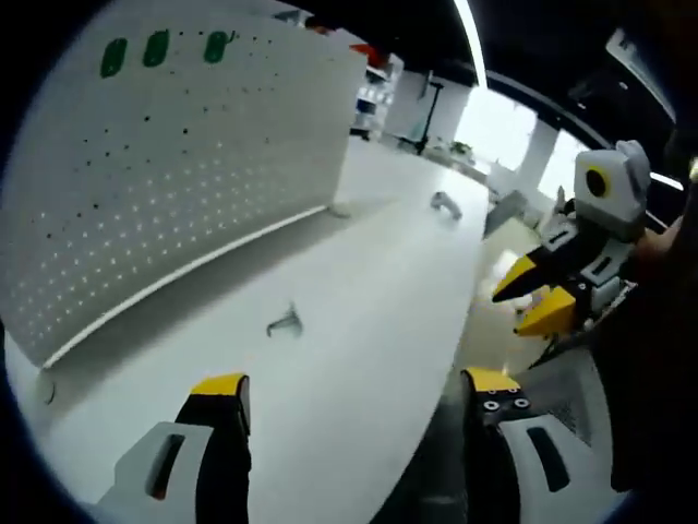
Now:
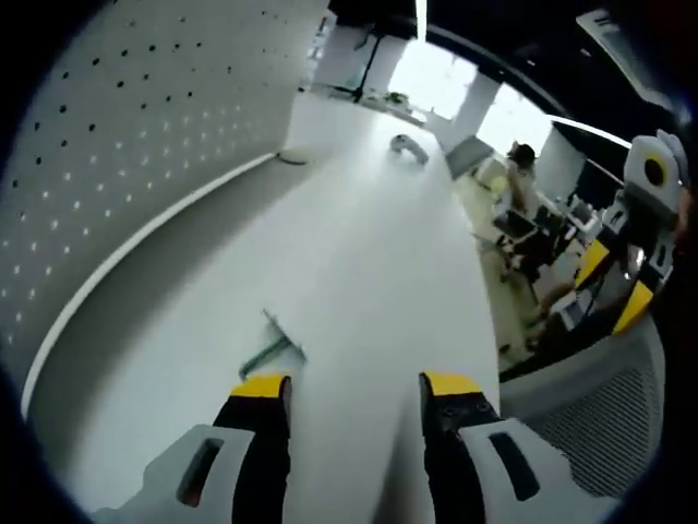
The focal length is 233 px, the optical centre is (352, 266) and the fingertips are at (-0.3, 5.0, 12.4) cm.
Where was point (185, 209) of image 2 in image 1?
[238, 247]
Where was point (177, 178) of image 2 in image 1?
[233, 222]
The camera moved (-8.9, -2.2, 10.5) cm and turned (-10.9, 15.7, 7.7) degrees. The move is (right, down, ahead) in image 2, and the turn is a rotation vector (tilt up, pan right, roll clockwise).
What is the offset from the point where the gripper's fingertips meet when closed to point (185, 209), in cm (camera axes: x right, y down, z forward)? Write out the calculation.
In image 1: (238, 247)
Lens distortion: too large to triangulate
Depth by eye ≈ 20.6 cm
Right of the camera ≈ -18.6 cm
Down from the camera ≈ -6.5 cm
Offset = (right, down, depth) - fingertips = (-18.6, -6.5, 20.6) - (-0.3, 5.0, 12.4) = (-18.3, -11.5, 8.2) cm
Between the fingers? no
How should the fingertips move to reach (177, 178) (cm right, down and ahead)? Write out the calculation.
In image 1: (233, 222)
Lens distortion: too large to triangulate
Depth by eye ≈ 17.7 cm
Right of the camera ≈ -18.1 cm
Down from the camera ≈ -9.1 cm
Offset = (right, down, depth) - fingertips = (-18.1, -9.1, 17.7) - (-0.3, 5.0, 12.4) = (-17.8, -14.1, 5.3) cm
Between the fingers? no
